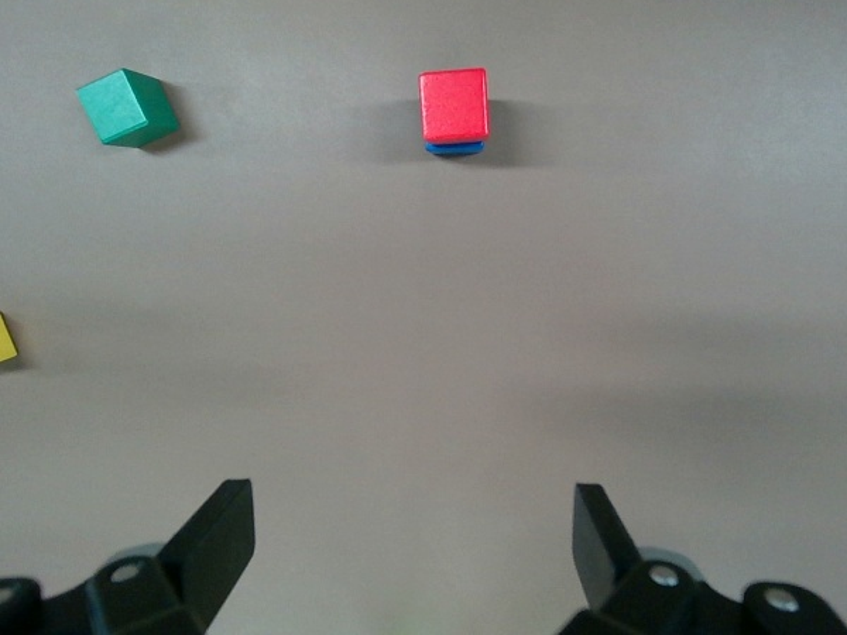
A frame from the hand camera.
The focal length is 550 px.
Question for the scene: gripper goes 40cm ahead in its facing direction — is the red block @ 453,95 still beyond it?
[a] Yes [b] No
-> [b]
What two moves in the plane normal to the approach direction would put the TCP in line with the red block @ 453,95?
[a] right: 1.2cm and down: 18.1cm [b] right: 1.2cm and up: 18.1cm
-> [b]
